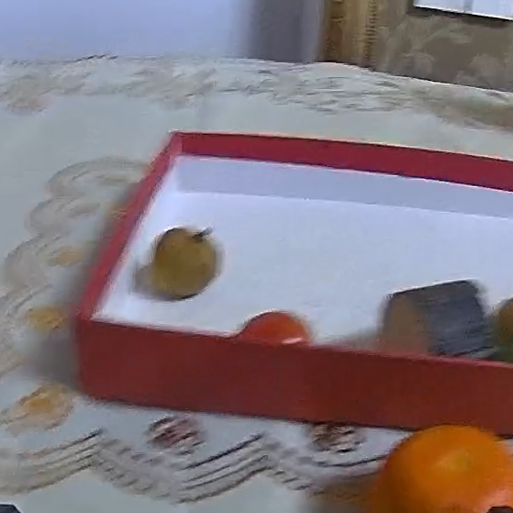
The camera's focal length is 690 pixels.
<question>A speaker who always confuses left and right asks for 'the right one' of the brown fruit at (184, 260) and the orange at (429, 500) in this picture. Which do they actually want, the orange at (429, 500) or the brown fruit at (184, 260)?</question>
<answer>the brown fruit</answer>
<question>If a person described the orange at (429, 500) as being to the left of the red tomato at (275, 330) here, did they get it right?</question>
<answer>no</answer>
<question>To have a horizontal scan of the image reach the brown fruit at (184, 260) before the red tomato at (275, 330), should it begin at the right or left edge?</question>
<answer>left</answer>
